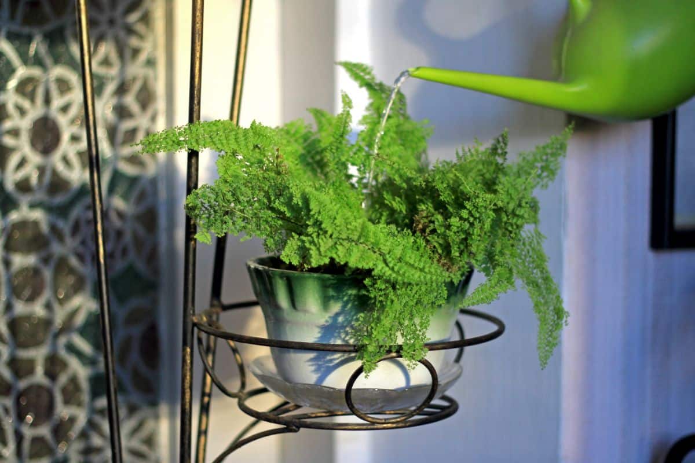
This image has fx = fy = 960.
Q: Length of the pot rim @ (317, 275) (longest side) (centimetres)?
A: ~16.7 cm
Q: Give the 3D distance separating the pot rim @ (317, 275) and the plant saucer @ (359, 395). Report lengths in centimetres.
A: ~9.0 cm
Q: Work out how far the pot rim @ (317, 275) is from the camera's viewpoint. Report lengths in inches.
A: ~26.5 in
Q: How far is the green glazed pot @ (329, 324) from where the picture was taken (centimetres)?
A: ~68.7 cm
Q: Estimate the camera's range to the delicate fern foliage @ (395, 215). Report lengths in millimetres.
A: ~707 mm
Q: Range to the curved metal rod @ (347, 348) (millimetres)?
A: ~664 mm
